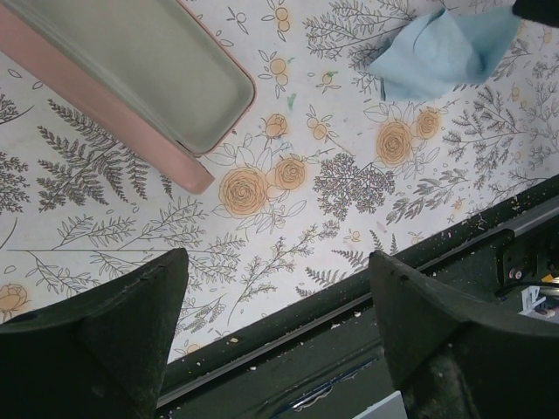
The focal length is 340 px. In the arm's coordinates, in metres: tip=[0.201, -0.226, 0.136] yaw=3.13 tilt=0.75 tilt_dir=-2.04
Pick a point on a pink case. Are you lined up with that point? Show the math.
Pink case: at (22, 44)
Going straight down, the gripper lands at: (216, 206)
Gap right in the picture ≈ -0.093 m
Gap up in the picture ≈ 0.086 m
Picture right, in the arm's axes = (cos(yaw), sin(yaw)) = (cos(3.13), sin(3.13)) = (-1.000, 0.012)
Picture up, in the arm's axes = (-sin(yaw), cos(yaw)) = (-0.012, -1.000)
Move = gap right × picture right + gap up × picture up = -0.093 × (-1.000, 0.012) + 0.086 × (-0.012, -1.000) = (0.092, -0.087) m
Target = tip + move = (0.201, -0.226) + (0.092, -0.087) = (0.293, -0.313) m
Distance to move = √(0.092² + (-0.087)²) = 0.127 m
Lined up (within 0.02 m)? 0.127 ≥ 0.02, so no
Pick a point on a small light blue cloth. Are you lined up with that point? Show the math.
Small light blue cloth: at (443, 51)
Going straight down, the gripper lands at: (216, 206)
Gap right in the picture ≈ 0.193 m
Gap up in the picture ≈ 0.126 m
Picture right, in the arm's axes = (cos(yaw), sin(yaw)) = (cos(3.13), sin(3.13)) = (-1.000, 0.012)
Picture up, in the arm's axes = (-sin(yaw), cos(yaw)) = (-0.012, -1.000)
Move = gap right × picture right + gap up × picture up = 0.193 × (-1.000, 0.012) + 0.126 × (-0.012, -1.000) = (-0.195, -0.124) m
Target = tip + move = (0.201, -0.226) + (-0.195, -0.124) = (0.006, -0.350) m
Distance to move = √((-0.195)² + (-0.124)²) = 0.231 m
Lined up (within 0.02 m)? 0.231 ≥ 0.02, so no
